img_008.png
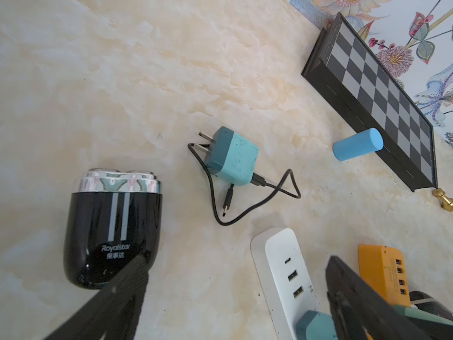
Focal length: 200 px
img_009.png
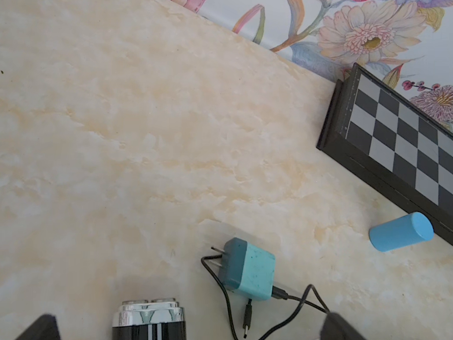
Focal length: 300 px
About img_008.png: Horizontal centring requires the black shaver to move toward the right.
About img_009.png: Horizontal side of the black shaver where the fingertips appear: right
